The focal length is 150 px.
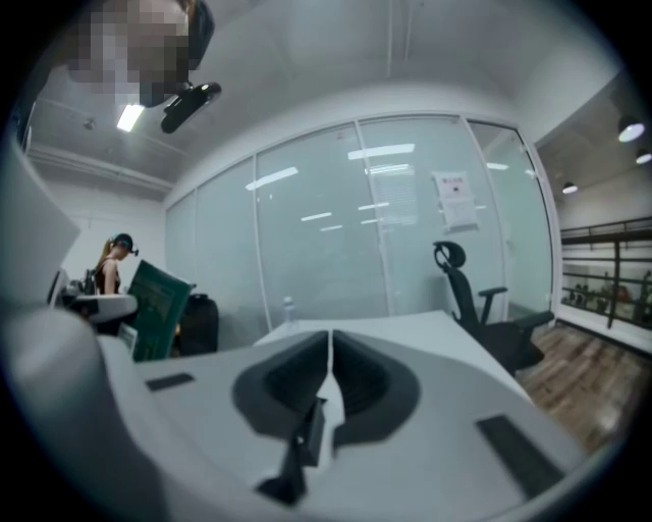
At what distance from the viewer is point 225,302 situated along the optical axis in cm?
148.7

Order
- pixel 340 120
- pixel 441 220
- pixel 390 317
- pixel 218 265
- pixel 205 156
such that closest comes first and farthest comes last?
pixel 390 317
pixel 441 220
pixel 340 120
pixel 218 265
pixel 205 156

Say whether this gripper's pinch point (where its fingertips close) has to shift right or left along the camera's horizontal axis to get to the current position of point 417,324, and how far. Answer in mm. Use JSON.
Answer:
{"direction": "right", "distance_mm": 448}

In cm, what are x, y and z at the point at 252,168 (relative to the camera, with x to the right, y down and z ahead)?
(-82.6, -94.8, 139.7)

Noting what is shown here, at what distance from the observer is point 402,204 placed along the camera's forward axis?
1.064 m

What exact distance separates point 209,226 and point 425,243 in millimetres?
2241

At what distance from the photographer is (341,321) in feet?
2.950

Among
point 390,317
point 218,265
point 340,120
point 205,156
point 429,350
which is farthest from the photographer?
point 205,156

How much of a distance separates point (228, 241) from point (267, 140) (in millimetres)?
1189

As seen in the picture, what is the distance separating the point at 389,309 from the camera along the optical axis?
108.7cm

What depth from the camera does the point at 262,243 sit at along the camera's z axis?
1349 millimetres

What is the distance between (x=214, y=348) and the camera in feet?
1.893

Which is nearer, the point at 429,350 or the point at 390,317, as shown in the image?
the point at 429,350

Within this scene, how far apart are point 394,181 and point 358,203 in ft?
1.120

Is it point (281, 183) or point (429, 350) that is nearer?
point (429, 350)

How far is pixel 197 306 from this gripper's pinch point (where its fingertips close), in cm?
95.1

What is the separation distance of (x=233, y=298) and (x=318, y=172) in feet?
4.945

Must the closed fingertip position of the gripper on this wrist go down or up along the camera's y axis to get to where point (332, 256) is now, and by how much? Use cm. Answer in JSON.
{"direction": "up", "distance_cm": 6.1}

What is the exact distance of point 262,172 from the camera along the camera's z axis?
4.466 feet

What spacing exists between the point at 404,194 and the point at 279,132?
1445 mm

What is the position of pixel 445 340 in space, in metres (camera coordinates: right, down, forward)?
(0.466, 0.332, 0.482)

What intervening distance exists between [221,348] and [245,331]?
24.63 inches

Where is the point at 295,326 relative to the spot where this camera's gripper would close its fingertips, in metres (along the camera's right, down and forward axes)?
(-0.154, 0.279, 0.579)

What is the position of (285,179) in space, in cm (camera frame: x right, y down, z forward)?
(-40.4, -71.5, 129.4)

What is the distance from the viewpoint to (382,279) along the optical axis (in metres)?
1.103

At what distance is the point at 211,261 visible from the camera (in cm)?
153.7

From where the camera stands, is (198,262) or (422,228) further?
(198,262)
